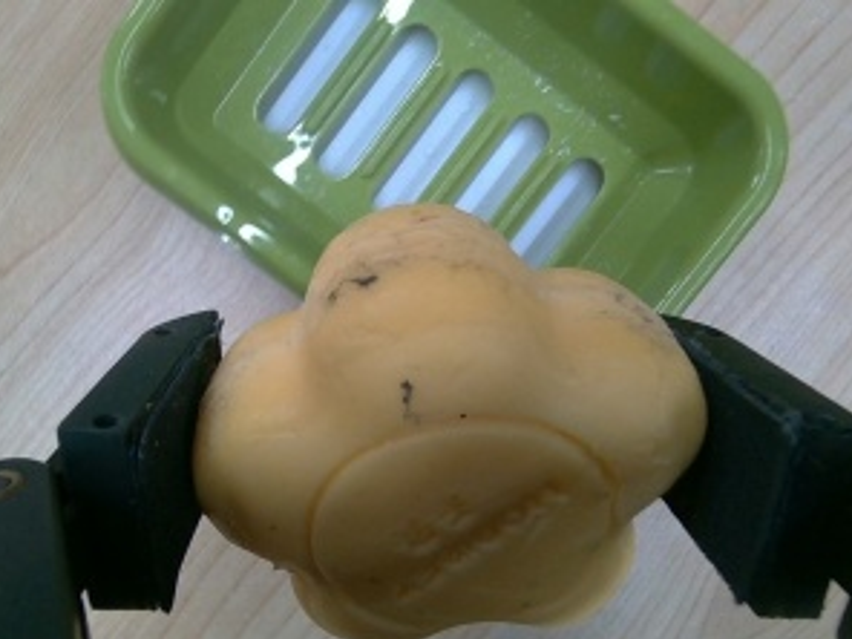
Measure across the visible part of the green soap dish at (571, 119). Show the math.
True span ≈ 13.7 cm
Opposite edges: (125, 156), (784, 156)
Span in the image = 784 − 125 = 659 px
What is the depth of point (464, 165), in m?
0.155
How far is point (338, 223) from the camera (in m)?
0.156
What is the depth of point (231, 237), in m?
0.130
